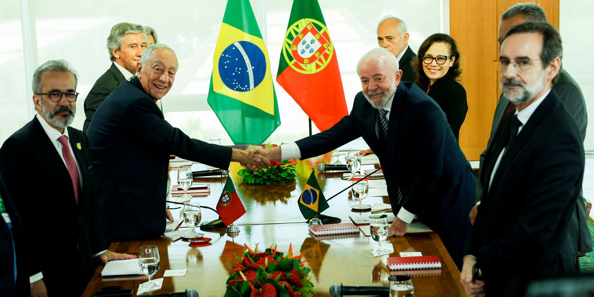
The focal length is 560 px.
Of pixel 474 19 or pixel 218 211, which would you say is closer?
pixel 218 211

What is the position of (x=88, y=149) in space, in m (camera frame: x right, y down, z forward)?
(-1.00, 0.01, 2.67)

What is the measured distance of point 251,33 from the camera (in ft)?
20.4

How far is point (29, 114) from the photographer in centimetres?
780

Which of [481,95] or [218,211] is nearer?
[218,211]

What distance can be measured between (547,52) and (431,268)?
0.88 meters

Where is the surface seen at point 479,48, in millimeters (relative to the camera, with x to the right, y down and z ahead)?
(2379, -1309, 7254)

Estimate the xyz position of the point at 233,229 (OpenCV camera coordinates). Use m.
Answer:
(-0.30, 0.39, 2.67)

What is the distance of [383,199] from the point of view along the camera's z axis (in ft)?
10.6

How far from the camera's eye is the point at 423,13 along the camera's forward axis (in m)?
7.50

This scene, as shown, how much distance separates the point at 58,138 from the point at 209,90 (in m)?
3.59

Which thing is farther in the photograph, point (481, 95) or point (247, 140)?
point (481, 95)

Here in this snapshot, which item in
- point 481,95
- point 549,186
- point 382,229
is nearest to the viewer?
point 549,186

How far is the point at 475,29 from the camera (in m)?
7.23

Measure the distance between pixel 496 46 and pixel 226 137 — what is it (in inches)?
152

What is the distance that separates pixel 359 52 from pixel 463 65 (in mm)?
2979

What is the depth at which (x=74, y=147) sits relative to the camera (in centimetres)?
254

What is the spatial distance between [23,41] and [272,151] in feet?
17.9

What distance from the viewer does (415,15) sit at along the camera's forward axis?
7.51 m

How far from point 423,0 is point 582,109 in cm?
539

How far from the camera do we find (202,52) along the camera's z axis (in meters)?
7.61

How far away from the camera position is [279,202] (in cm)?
323

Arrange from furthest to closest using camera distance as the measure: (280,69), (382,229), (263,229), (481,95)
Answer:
1. (481,95)
2. (280,69)
3. (263,229)
4. (382,229)
